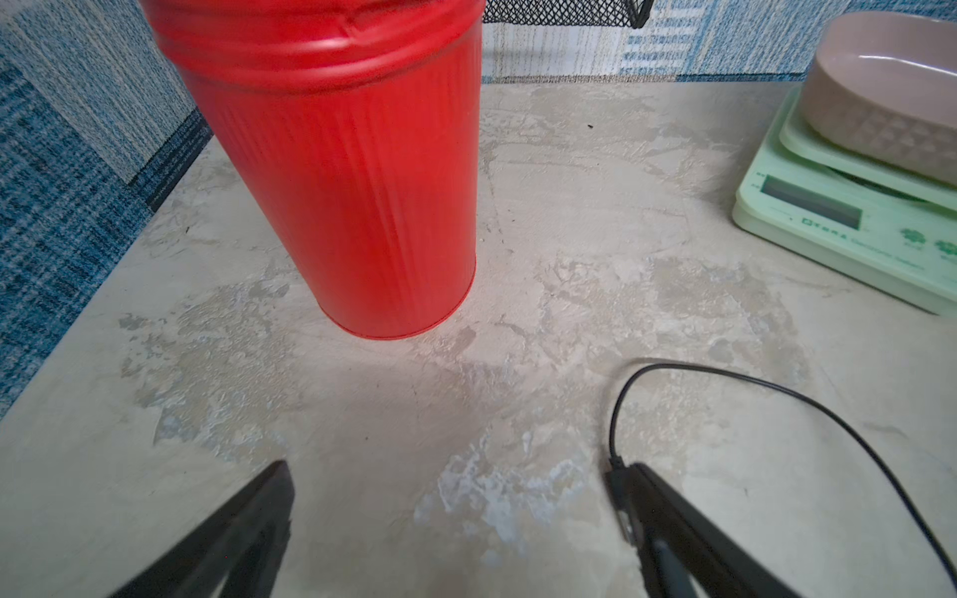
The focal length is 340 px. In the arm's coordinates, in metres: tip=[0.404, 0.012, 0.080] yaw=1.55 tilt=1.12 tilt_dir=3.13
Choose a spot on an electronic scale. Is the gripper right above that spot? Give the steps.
Electronic scale: pixel (839, 219)
Going straight down, the gripper lands at: (466, 506)
Offset right in the image ≈ 0.230 m
Offset up in the image ≈ 0.138 m
Image right, in the arm's axes = (cos(yaw), sin(yaw)) = (cos(1.55), sin(1.55)) = (0.021, 1.000)
Image up, in the arm's axes = (-sin(yaw), cos(yaw)) = (-1.000, 0.021)
Move = offset right × image right + offset up × image up = 0.230 × (0.021, 1.000) + 0.138 × (-1.000, 0.021) = (-0.133, 0.233) m
Goal = tip + move = (0.404, 0.012) + (-0.133, 0.233) = (0.271, 0.245) m
Length of the move = √((-0.133)² + 0.233²) = 0.268 m
Lined up (within 0.02 m)? 0.268 ≥ 0.02, so no
